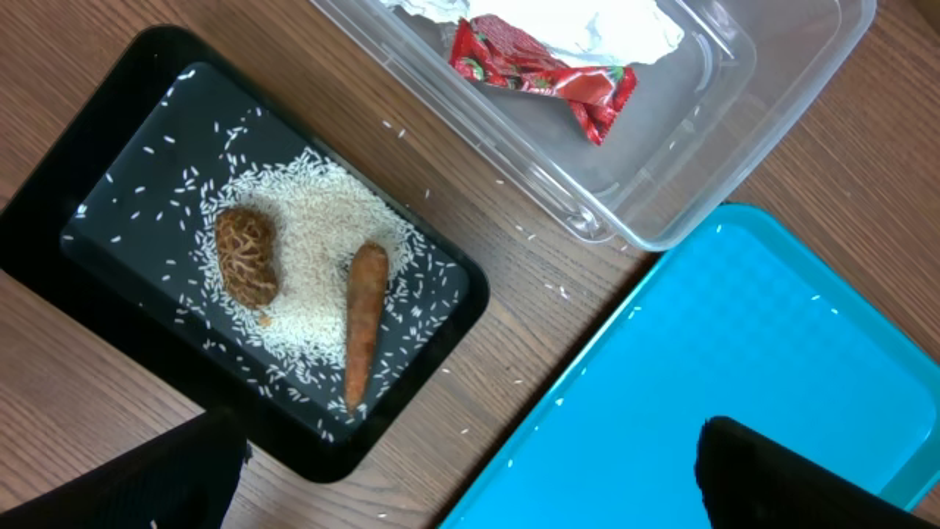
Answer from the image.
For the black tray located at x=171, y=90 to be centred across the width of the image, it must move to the right.
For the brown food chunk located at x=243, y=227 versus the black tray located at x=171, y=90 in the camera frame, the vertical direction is down.
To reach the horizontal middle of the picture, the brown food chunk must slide right.
